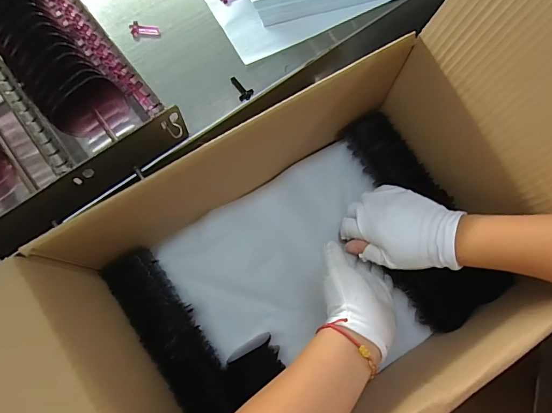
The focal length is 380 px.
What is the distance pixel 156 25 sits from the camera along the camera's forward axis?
16.96 inches

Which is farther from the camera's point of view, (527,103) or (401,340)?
(401,340)

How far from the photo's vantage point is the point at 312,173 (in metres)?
0.493

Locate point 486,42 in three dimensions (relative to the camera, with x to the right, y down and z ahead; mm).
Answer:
(185, -144, 332)

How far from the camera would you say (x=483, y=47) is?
1.098 feet

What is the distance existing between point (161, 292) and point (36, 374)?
0.438 ft

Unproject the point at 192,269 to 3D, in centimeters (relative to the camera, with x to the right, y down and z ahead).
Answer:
(-10.1, 7.7, 46.4)

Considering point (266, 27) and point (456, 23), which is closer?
point (456, 23)

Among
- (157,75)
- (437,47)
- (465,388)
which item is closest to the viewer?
(465,388)

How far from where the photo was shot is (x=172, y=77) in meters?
0.406

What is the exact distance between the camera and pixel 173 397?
0.400 metres

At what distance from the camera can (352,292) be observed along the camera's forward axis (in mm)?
336

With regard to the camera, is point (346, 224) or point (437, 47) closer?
point (437, 47)

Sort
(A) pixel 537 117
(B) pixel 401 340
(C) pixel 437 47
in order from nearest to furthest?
1. (A) pixel 537 117
2. (C) pixel 437 47
3. (B) pixel 401 340

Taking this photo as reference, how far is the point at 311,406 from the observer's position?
26.9 centimetres

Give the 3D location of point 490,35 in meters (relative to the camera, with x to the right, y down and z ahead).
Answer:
(0.186, -0.148, 0.327)

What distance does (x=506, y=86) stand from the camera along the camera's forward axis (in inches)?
13.11

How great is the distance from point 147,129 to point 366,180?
0.954 feet

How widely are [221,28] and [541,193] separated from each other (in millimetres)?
369

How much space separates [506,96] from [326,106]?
170mm

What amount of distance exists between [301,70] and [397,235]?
208 mm

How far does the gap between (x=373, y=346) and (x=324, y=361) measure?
5.0cm

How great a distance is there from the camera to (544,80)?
31.1cm
